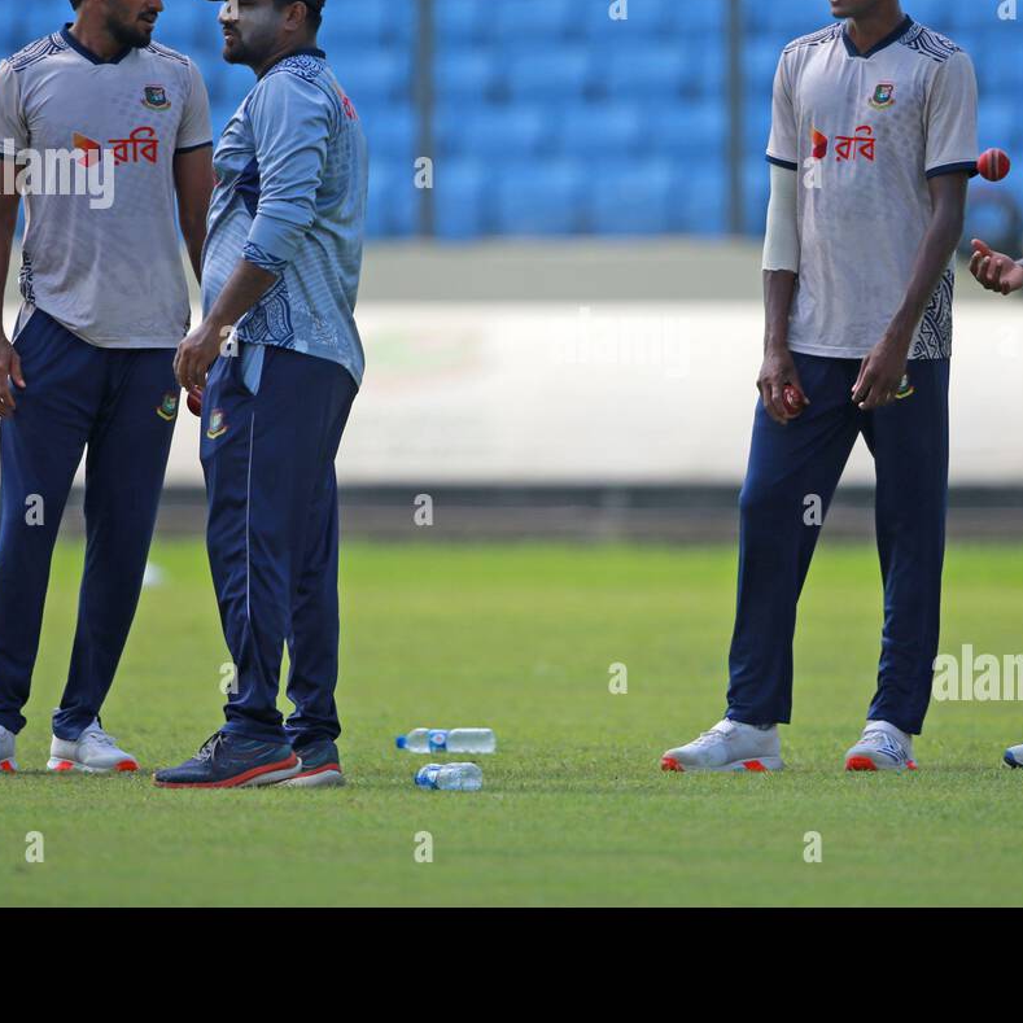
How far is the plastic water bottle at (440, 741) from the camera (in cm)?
659.4
